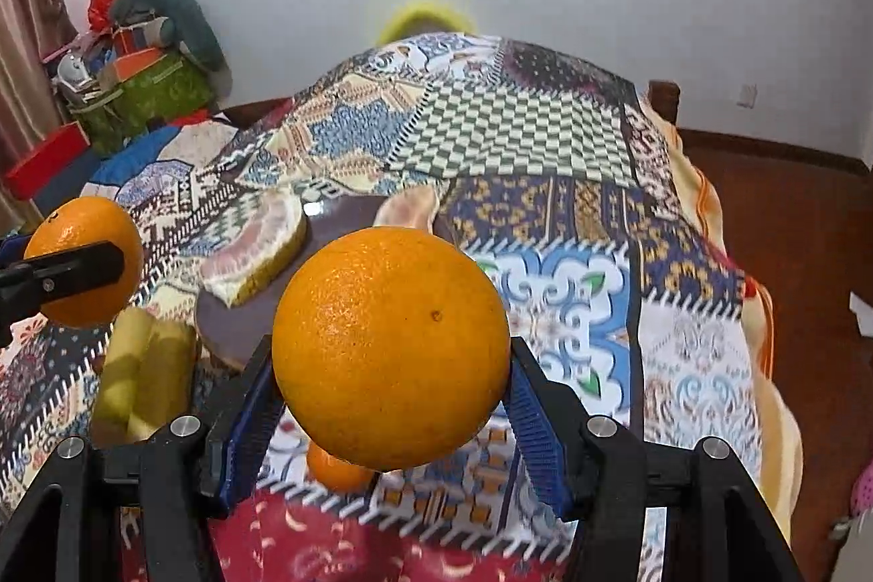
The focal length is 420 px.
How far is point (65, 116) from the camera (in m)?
1.421
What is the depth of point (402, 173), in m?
0.425
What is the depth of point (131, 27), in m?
1.308
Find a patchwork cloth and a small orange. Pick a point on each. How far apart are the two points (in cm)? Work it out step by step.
Patchwork cloth: at (541, 152), depth ≈ 42.1 cm
Small orange: at (392, 331), depth ≈ 8.9 cm
Offset in the image plane ≈ 20.2 cm
Depth offset = 42.1 − 8.9 = 33.2 cm
Distance = √(offset in the image plane² + depth offset²) = √(20.2² + 33.2²) = 38.9 cm
